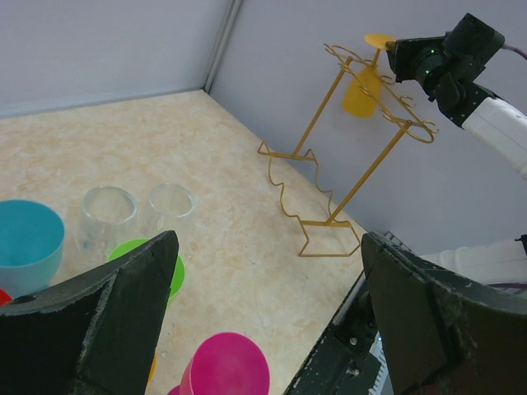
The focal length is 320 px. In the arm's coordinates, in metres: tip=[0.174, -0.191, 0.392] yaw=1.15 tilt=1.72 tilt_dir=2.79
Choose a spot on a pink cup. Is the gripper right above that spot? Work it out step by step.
Pink cup: at (229, 365)
Where the gripper would land: below the image
Offset right in the image ≈ 0.061 m
Offset up in the image ≈ 0.048 m
Image right, in the arm's axes = (cos(yaw), sin(yaw)) = (cos(1.15), sin(1.15)) = (0.408, 0.913)
Image up, in the arm's axes = (-sin(yaw), cos(yaw)) = (-0.913, 0.408)
Move = offset right × image right + offset up × image up = 0.061 × (0.408, 0.913) + 0.048 × (-0.913, 0.408) = (-0.019, 0.075) m
Target = tip + move = (0.174, -0.191) + (-0.019, 0.075) = (0.155, -0.116) m
Length of the move = √((-0.019)² + 0.075²) = 0.077 m
Lined up (within 0.02 m)? 0.077 ≥ 0.02, so no
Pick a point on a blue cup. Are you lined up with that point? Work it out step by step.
Blue cup: at (31, 228)
Where the gripper would land: below the image
Offset right in the image ≈ -0.192 m
Offset up in the image ≈ 0.144 m
Image right, in the arm's axes = (cos(yaw), sin(yaw)) = (cos(1.15), sin(1.15)) = (0.408, 0.913)
Image up, in the arm's axes = (-sin(yaw), cos(yaw)) = (-0.913, 0.408)
Move = offset right × image right + offset up × image up = -0.192 × (0.408, 0.913) + 0.144 × (-0.913, 0.408) = (-0.210, -0.117) m
Target = tip + move = (0.174, -0.191) + (-0.210, -0.117) = (-0.036, -0.308) m
Length of the move = √((-0.210)² + (-0.117)²) = 0.240 m
Lined up (within 0.02 m)? 0.240 ≥ 0.02, so no
